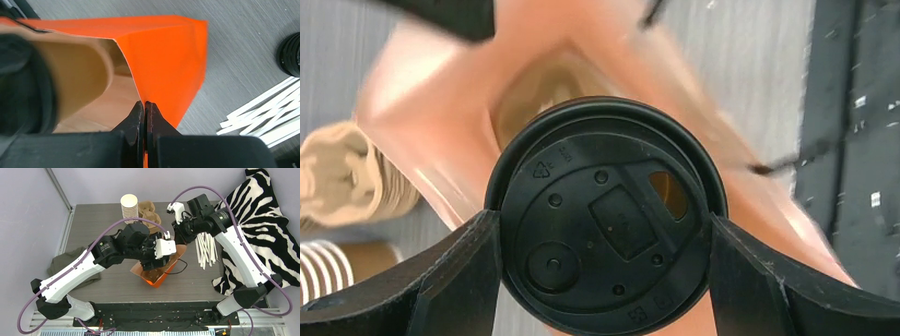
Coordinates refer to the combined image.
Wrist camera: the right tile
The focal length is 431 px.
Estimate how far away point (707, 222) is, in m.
0.14
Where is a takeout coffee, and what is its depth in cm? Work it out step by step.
Pixel: (609, 200)
Edges: (573, 334), (633, 102)
Size in the image = sqrt((633 - 573)^2 + (334 - 102)^2) = 240 px
Real size ≈ 7.9 cm
Distance from the camera = focal length * real size / size in the image = 431 * 7.9 / 240 = 14.2 cm
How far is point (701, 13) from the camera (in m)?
0.44
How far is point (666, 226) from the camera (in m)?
0.14
